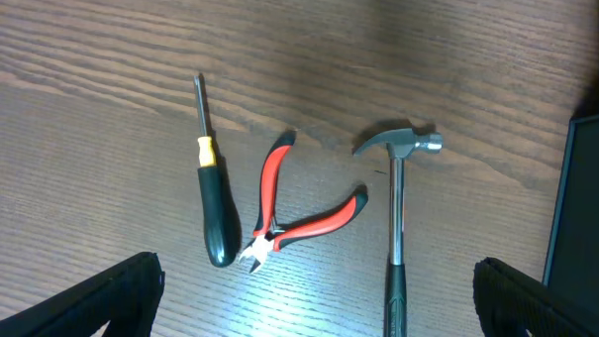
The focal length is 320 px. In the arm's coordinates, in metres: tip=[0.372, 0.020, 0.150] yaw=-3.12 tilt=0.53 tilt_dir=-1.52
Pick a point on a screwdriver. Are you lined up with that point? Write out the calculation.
Screwdriver: pixel (221, 231)
Going straight down, the gripper lands at: (320, 217)
Gap right in the image ≈ -0.073 m
Gap up in the image ≈ -0.010 m
Image right, in the arm's axes = (cos(yaw), sin(yaw)) = (cos(-3.12), sin(-3.12)) = (-1.000, -0.022)
Image up, in the arm's axes = (-sin(yaw), cos(yaw)) = (0.022, -1.000)
Move = gap right × image right + gap up × image up = -0.073 × (-1.000, -0.022) + (-0.010) × (0.022, -1.000) = (0.073, 0.012) m
Goal = tip + move = (0.372, 0.020) + (0.073, 0.012) = (0.445, 0.032) m
Distance to move = √(0.073² + 0.012²) = 0.074 m
Lined up (within 0.02 m)? 0.074 ≥ 0.02, so no
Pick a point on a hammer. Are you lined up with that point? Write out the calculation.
Hammer: pixel (401, 139)
Going straight down, the gripper lands at: (320, 217)
Gap right in the image ≈ 0.061 m
Gap up in the image ≈ 0.061 m
Image right, in the arm's axes = (cos(yaw), sin(yaw)) = (cos(-3.12), sin(-3.12)) = (-1.000, -0.022)
Image up, in the arm's axes = (-sin(yaw), cos(yaw)) = (0.022, -1.000)
Move = gap right × image right + gap up × image up = 0.061 × (-1.000, -0.022) + 0.061 × (0.022, -1.000) = (-0.060, -0.062) m
Goal = tip + move = (0.372, 0.020) + (-0.060, -0.062) = (0.312, -0.042) m
Distance to move = √((-0.060)² + (-0.062)²) = 0.086 m
Lined up (within 0.02 m)? 0.086 ≥ 0.02, so no
